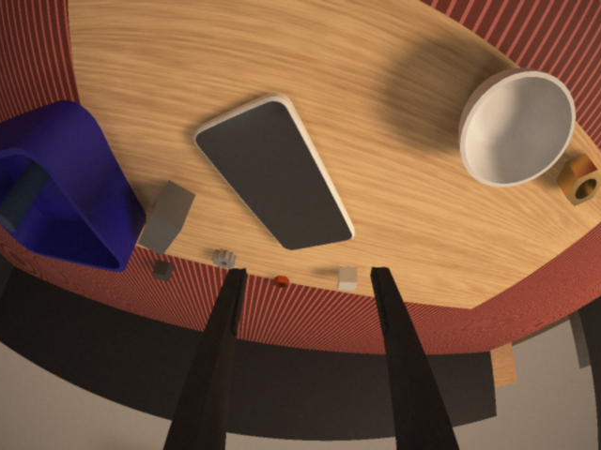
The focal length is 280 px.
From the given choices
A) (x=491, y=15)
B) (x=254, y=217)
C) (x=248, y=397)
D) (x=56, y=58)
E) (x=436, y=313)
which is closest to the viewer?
(x=491, y=15)

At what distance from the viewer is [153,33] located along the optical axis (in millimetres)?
114

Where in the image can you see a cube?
[162,270]

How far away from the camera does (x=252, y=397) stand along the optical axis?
542 millimetres

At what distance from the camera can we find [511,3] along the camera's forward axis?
0.079 metres

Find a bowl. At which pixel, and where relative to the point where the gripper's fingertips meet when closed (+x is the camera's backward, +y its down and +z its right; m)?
[516,127], offset (0.002, -0.087, 0.134)

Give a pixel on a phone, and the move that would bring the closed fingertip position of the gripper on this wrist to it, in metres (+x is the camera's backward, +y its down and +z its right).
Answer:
[276, 172], offset (-0.048, -0.059, -0.020)

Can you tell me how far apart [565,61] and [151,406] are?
0.804 m

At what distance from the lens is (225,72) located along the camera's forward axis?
0.136 meters

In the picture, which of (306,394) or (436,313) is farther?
(306,394)

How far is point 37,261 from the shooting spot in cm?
43.1

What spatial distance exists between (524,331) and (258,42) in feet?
2.774

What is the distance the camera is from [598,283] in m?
0.318

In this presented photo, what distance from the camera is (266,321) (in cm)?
47.6

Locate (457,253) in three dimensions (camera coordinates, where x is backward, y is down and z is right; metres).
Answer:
(-0.260, 0.030, 0.165)

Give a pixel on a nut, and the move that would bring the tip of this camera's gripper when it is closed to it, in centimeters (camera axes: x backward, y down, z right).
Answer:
(281, 281), offset (-18.2, 4.3, -2.7)

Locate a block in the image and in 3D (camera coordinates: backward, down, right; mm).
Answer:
(166, 217), at (-194, -5, -101)

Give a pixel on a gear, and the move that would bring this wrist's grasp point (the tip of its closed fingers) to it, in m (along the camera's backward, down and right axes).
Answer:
[223, 259], offset (-0.146, 0.012, -0.084)

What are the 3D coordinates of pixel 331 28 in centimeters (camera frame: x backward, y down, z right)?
(-11.3, -9.7, 1.4)

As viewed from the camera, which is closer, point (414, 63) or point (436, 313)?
point (414, 63)

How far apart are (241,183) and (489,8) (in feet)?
0.629

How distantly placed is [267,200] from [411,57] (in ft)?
0.457

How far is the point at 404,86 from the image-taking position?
0.134m
